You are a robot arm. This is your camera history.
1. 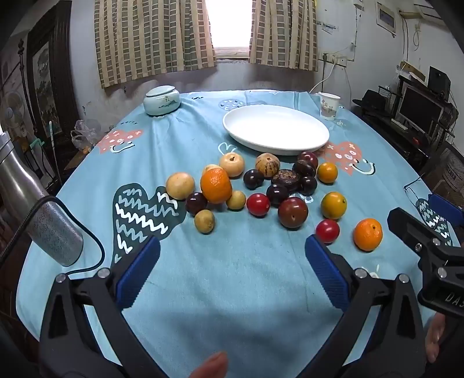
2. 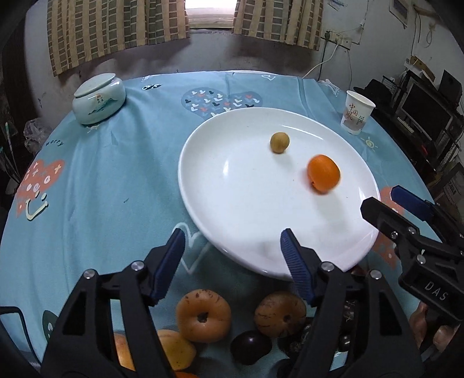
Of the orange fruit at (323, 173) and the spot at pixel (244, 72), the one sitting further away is the spot at pixel (244, 72).
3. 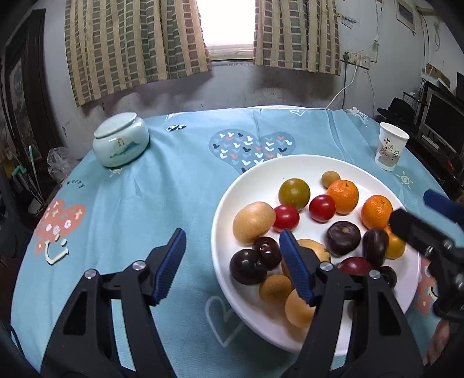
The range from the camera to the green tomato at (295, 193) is 7 in.
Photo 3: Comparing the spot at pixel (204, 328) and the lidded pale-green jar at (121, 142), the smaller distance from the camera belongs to the spot at pixel (204, 328).
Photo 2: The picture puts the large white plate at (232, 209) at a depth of 7 in.
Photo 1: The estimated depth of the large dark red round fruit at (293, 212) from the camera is 8 in.
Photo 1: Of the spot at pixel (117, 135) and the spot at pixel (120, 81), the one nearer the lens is the spot at pixel (117, 135).
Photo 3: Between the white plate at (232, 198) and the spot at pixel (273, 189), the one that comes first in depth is the white plate at (232, 198).
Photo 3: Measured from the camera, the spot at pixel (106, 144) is 11 in away.
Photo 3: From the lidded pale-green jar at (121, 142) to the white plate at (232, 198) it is 10 in.
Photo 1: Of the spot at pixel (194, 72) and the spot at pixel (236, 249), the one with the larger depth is the spot at pixel (194, 72).
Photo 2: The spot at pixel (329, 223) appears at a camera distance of 7 in.
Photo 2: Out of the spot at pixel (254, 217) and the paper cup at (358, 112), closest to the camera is the spot at pixel (254, 217).
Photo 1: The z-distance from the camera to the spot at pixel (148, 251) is 3 in.
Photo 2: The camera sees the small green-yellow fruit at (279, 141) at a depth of 9 in.
